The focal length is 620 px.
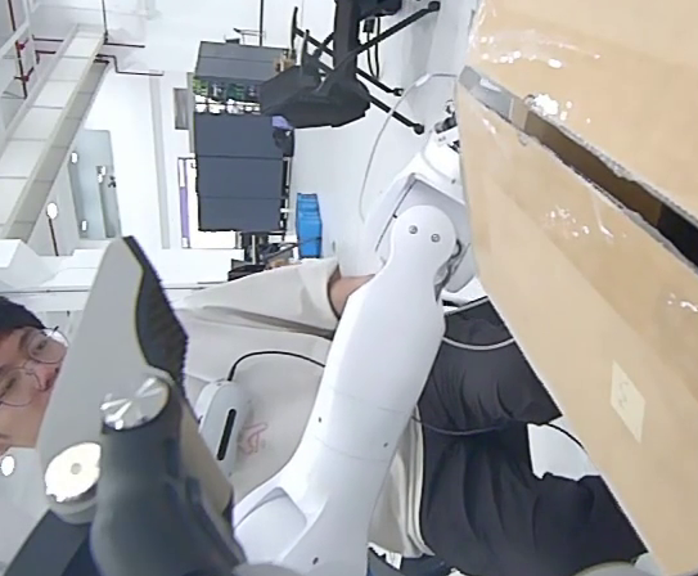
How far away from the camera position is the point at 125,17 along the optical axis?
562.1 cm

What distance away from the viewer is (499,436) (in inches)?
39.44

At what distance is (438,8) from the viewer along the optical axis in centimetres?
266.2

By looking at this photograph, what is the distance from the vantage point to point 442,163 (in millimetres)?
459

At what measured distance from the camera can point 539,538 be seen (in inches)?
34.27

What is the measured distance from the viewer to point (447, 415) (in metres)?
1.003

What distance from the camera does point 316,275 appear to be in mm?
1112

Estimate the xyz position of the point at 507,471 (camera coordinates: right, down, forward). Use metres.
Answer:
(0.235, 0.287, 0.961)

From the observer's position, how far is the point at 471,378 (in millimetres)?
941

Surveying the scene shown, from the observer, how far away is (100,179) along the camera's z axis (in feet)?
20.292
